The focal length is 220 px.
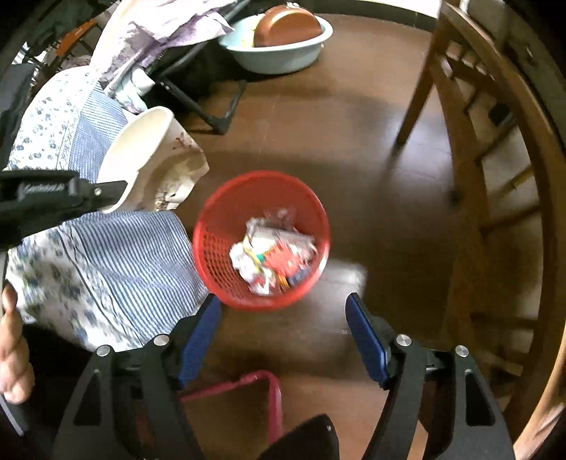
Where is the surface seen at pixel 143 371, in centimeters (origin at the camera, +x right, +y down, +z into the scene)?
(-4.7, 4.3, 5.1)

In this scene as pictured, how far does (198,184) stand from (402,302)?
23.54 inches

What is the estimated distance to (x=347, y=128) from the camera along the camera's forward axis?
520 mm

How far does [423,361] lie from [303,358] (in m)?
0.43

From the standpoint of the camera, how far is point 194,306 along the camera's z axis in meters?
0.32

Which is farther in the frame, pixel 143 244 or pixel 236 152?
pixel 236 152

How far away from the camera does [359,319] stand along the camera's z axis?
0.09 metres

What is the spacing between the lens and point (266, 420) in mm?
405

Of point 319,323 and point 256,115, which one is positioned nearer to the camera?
point 319,323

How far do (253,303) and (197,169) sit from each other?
199 mm

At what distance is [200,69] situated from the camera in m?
0.70

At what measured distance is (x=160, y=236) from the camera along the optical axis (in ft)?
1.01

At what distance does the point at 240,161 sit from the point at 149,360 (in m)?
0.56

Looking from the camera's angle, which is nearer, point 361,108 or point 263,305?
point 263,305

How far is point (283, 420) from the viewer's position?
0.40 metres

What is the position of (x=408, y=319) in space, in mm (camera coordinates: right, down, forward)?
(277, 175, 407)

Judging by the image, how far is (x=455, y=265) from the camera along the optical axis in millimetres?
174
